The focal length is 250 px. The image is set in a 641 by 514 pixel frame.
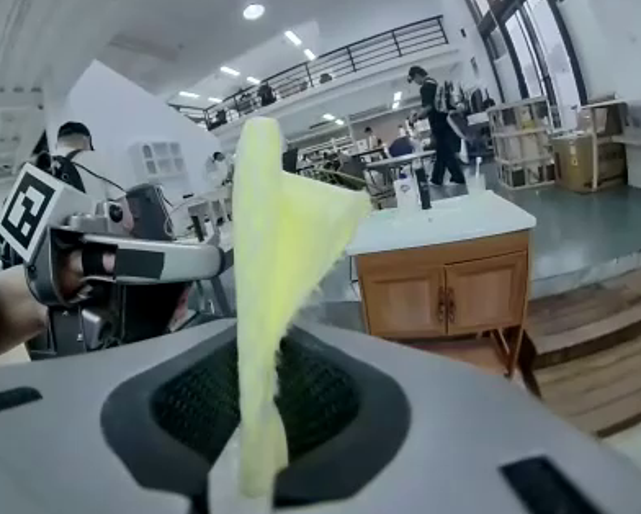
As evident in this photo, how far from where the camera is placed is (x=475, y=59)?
3.96 meters

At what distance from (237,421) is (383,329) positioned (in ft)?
3.06

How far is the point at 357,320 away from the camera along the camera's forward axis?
54.79 inches

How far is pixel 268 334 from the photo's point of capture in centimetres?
9.4

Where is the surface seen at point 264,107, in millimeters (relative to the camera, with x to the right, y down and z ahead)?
(-1457, -4124, 5867)

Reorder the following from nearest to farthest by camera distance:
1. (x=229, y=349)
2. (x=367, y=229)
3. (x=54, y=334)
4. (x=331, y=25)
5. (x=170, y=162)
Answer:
(x=229, y=349) < (x=54, y=334) < (x=367, y=229) < (x=170, y=162) < (x=331, y=25)

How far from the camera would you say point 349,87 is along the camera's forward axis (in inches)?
208.67

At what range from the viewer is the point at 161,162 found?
3.44 meters

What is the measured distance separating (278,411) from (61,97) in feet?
12.10

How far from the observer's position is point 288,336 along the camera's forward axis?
9.7cm

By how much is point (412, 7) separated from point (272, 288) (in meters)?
7.45

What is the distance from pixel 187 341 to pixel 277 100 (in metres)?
7.22

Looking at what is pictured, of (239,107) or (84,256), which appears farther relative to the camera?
(239,107)

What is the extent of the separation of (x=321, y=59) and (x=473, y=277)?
6.65m

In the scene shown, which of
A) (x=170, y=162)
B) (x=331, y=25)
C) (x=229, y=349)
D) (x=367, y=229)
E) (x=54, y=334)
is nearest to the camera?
(x=229, y=349)

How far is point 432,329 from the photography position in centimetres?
91.5

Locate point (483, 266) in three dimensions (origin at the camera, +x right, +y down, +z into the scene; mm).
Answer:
(523, 48, 771)

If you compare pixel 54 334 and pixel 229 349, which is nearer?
pixel 229 349

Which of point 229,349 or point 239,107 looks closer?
point 229,349

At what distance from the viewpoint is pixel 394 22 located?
4330 millimetres

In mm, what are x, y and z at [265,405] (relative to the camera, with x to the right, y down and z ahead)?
(-22, 68, 107)

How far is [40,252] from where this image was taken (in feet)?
0.36

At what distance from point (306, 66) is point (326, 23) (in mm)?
1237
